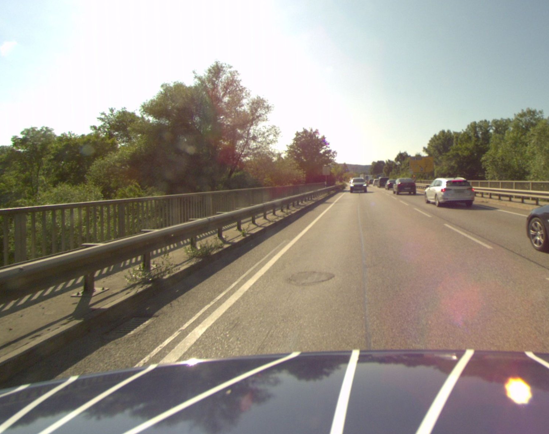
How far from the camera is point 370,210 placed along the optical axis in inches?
669

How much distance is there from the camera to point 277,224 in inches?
482

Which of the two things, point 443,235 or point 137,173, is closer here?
point 443,235

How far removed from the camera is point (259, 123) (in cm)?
3677

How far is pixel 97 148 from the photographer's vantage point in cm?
5396

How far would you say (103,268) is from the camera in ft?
15.6

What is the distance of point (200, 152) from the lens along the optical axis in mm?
34006

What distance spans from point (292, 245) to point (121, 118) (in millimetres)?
88233

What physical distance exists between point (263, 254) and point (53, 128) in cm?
7546

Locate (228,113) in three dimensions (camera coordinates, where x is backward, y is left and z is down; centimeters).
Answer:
(-3092, 382, -913)

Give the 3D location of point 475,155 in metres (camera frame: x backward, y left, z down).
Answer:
(-42.71, -28.61, -8.57)

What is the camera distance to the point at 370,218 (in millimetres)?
13459

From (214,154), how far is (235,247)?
2337 cm

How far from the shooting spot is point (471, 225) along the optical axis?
10290 millimetres

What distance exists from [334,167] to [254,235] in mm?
44849

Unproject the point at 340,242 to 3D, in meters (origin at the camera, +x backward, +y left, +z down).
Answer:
(-8.89, -1.79, 0.67)

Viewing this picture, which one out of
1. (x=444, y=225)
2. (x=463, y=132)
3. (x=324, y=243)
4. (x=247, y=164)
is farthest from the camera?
(x=463, y=132)

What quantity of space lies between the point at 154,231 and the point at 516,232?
9.42m

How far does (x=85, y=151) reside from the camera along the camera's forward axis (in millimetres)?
60583

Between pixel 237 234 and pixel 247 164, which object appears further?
pixel 247 164

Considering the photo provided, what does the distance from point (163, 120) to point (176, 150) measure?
20.9 ft

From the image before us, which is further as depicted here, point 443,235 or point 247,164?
point 247,164

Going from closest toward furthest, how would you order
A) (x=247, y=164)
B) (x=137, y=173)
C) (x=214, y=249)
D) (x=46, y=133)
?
1. (x=214, y=249)
2. (x=137, y=173)
3. (x=247, y=164)
4. (x=46, y=133)
